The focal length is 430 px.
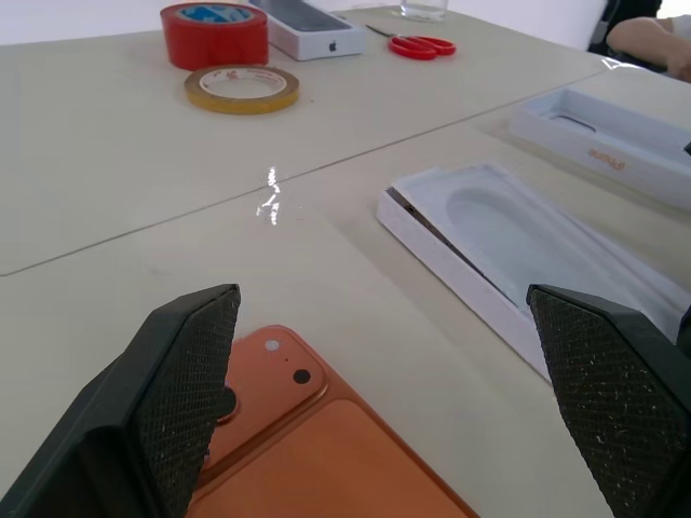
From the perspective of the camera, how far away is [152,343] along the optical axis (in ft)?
0.226

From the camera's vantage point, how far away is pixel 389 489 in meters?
0.141

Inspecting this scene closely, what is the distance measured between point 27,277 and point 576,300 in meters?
0.243

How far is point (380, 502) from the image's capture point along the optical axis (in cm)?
13.8

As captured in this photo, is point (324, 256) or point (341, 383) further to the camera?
point (324, 256)

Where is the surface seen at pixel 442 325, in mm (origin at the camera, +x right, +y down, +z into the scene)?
(48, 31, 209)

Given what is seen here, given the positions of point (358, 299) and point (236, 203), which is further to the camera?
point (236, 203)

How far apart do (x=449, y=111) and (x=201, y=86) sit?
0.240 m

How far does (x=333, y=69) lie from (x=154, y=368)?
18.92 inches

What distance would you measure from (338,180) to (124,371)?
9.97 inches

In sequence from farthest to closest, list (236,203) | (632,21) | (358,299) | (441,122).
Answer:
1. (632,21)
2. (441,122)
3. (236,203)
4. (358,299)

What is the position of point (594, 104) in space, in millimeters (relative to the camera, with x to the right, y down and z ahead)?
(245, -155, 410)

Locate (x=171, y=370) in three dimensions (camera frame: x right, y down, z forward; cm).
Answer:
(-2.7, 1.7, 6.7)

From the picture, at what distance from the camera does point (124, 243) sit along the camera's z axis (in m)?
0.238

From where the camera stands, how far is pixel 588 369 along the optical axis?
0.077 meters

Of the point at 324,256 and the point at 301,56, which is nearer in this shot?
the point at 324,256

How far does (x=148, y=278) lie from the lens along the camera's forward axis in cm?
21.8

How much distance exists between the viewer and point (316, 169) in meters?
0.317

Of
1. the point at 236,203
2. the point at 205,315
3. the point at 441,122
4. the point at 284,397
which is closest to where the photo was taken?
the point at 205,315

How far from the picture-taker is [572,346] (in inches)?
3.25

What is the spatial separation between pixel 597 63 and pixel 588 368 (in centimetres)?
69.1

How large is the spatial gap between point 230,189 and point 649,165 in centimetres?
31.4

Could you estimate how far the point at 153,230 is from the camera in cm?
24.8
